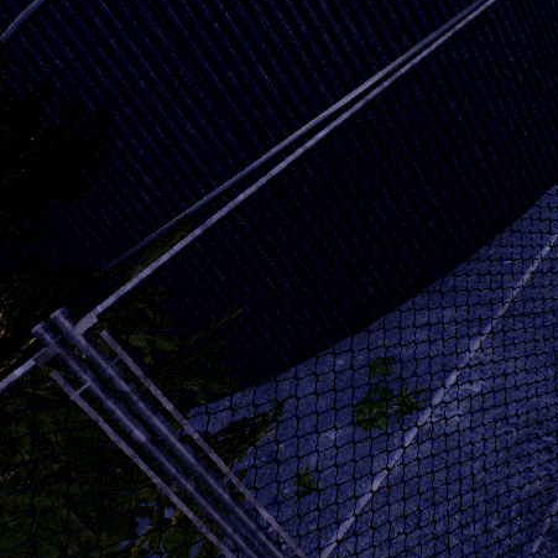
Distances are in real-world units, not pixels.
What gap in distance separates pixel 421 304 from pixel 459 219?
1.40 m

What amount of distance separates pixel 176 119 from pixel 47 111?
5.82ft

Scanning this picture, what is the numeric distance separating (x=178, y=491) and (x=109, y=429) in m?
2.02

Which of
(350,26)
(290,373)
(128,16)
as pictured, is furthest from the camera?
(290,373)

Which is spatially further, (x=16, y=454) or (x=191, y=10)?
(x=191, y=10)

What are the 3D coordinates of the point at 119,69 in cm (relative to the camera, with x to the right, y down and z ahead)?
(-205, -268, 480)

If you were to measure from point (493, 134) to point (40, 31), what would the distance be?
20.6 feet

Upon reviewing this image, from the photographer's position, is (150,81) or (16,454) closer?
(16,454)

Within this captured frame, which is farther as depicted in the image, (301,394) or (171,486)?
(301,394)

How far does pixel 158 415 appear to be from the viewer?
1.59m

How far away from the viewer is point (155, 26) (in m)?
4.62

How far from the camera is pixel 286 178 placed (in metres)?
5.37

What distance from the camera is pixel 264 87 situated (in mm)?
4985

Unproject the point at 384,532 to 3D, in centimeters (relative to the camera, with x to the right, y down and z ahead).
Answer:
(88, 214, 354)

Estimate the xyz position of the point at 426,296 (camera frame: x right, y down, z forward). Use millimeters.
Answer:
(2137, 232, 5968)

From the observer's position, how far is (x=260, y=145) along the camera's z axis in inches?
204

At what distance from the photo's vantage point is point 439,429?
159 inches

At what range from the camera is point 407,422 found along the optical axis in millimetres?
4324

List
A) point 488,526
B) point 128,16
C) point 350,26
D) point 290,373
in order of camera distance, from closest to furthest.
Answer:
point 488,526 < point 128,16 < point 350,26 < point 290,373

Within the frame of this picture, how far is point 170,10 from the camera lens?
458 centimetres

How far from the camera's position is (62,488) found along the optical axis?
10.0 ft

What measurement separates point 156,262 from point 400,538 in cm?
322

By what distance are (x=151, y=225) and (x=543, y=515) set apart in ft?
17.0
